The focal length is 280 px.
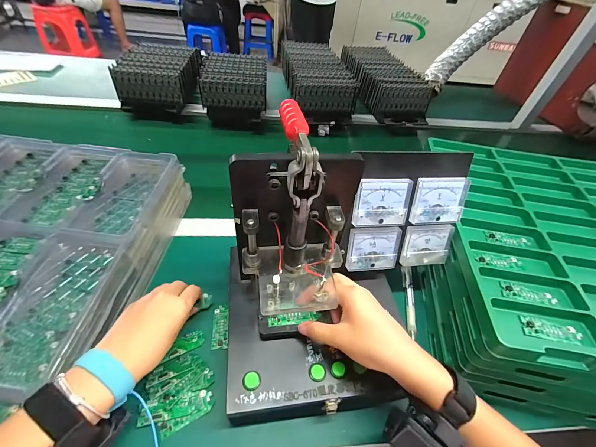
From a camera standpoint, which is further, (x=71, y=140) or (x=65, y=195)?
(x=71, y=140)

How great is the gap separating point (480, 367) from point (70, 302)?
46.6 cm

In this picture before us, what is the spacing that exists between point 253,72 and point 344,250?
621 millimetres

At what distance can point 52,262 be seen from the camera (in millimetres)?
356

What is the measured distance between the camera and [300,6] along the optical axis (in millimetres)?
2079

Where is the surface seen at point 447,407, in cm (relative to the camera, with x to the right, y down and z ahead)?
(12.9, 15.8, 24.2)

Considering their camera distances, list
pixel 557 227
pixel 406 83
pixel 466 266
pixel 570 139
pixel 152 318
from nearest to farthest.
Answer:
pixel 152 318
pixel 466 266
pixel 557 227
pixel 406 83
pixel 570 139

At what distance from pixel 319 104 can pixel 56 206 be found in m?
0.626

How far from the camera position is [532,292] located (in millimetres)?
327

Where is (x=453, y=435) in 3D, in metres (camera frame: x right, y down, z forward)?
(0.128, 0.174, 0.231)

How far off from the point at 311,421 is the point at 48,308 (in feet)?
1.084

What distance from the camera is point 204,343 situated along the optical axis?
0.364 m

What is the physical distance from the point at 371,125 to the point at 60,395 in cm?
81.4

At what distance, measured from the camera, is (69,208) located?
15.79 inches

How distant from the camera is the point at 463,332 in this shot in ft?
1.056

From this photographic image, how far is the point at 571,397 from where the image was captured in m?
0.306

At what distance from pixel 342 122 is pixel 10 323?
77.0 centimetres

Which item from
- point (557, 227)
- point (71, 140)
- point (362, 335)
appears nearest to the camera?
point (362, 335)

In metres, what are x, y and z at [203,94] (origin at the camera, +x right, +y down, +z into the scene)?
(-0.240, -0.329, 0.718)

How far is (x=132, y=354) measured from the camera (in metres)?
0.266

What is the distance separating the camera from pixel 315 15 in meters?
2.043

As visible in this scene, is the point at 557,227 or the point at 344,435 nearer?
the point at 344,435

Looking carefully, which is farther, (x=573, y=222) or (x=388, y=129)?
(x=388, y=129)
